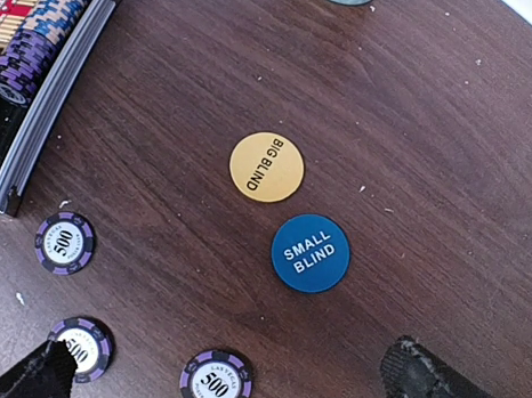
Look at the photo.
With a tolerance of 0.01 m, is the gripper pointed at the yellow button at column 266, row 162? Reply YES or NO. NO
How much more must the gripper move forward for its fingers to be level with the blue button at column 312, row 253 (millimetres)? 122 mm
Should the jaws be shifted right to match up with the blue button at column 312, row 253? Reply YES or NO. YES
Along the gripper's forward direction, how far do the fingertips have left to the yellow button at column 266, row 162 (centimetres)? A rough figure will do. 16 cm
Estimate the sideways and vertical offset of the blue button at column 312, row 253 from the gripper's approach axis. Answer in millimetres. 52 mm to the right; 56 mm down
